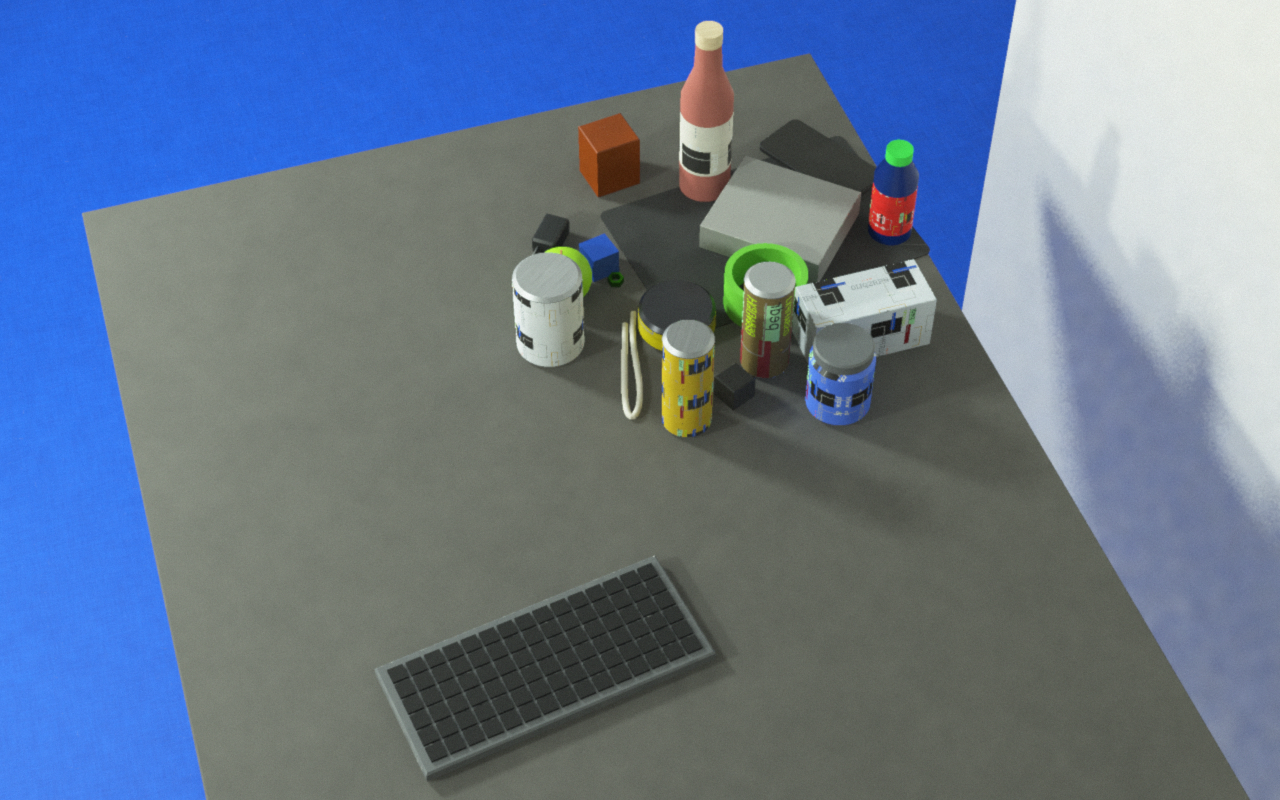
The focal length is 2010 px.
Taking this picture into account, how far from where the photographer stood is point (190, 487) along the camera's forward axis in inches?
82.03

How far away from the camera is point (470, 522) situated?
2.053m

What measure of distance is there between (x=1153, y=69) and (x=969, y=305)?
0.760m

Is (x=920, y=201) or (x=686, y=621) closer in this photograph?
(x=686, y=621)

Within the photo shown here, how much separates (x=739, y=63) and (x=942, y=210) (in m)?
0.532

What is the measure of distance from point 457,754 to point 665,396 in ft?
1.467

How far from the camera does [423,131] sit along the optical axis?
372.6 centimetres

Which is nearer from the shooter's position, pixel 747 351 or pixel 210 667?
pixel 210 667

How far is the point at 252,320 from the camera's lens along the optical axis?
223.6 cm

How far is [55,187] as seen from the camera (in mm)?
3632

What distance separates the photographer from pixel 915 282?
7.123ft

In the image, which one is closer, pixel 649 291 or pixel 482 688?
pixel 482 688

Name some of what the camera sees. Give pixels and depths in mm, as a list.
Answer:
- keyboard (542, 666): 1921 mm

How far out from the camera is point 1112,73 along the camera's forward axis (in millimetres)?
2387

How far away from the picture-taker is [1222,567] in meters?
2.423

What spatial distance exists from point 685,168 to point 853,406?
15.42 inches

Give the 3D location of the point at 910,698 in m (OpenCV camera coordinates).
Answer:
(0.258, 0.284, 1.917)

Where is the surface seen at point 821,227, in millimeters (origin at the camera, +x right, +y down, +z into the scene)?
(205, -195, 2275)
